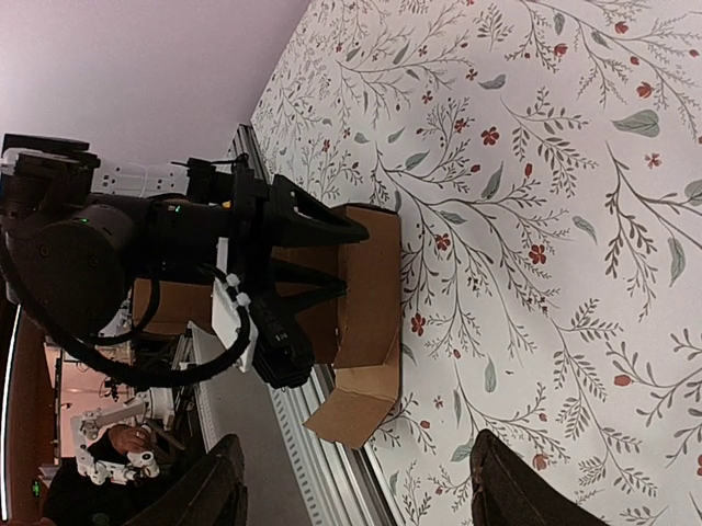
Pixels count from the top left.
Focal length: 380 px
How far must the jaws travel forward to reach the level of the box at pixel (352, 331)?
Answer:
19.4 cm.
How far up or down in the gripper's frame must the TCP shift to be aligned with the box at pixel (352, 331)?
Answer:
Down by 9.6 cm.
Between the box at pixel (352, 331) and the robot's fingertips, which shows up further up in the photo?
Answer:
The box at pixel (352, 331).
